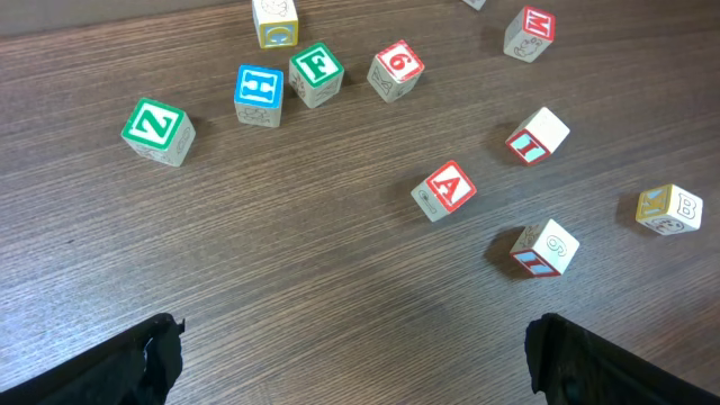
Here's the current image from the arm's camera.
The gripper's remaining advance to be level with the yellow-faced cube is 0.186m.
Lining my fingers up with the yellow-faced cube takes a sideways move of 0.246m to the right.
